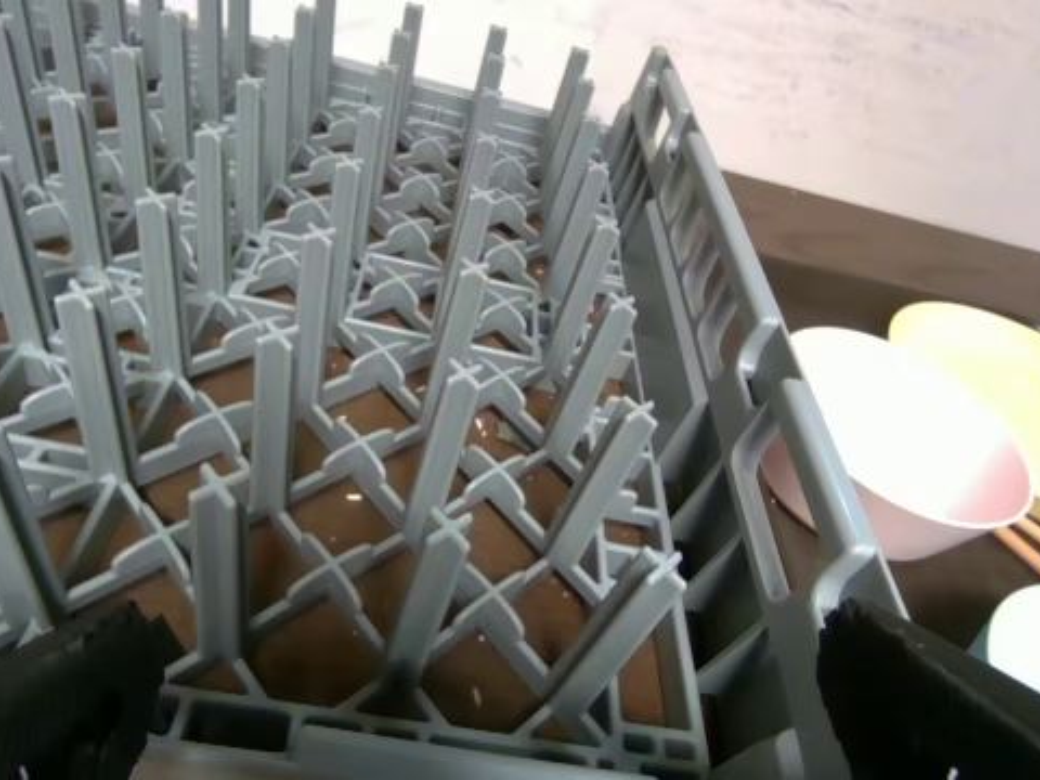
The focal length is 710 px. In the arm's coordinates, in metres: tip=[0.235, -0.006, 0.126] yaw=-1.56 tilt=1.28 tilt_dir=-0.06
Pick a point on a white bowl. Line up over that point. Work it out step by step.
White bowl: pixel (908, 469)
Spot straight below the gripper: below the picture
Error right in the picture ≈ 0.244 m
Error up in the picture ≈ 0.178 m
Picture right, in the arm's axes = (cos(yaw), sin(yaw)) = (cos(-1.56), sin(-1.56)) = (0.011, -1.000)
Picture up, in the arm's axes = (-sin(yaw), cos(yaw)) = (1.000, 0.011)
Move = error right × picture right + error up × picture up = 0.244 × (0.011, -1.000) + 0.178 × (1.000, 0.011) = (0.181, -0.242) m
Target = tip + move = (0.235, -0.006) + (0.181, -0.242) = (0.416, -0.248) m
Length of the move = √(0.181² + (-0.242)²) = 0.302 m
Lined up already (within 0.02 m)? 0.302 ≥ 0.02, so no
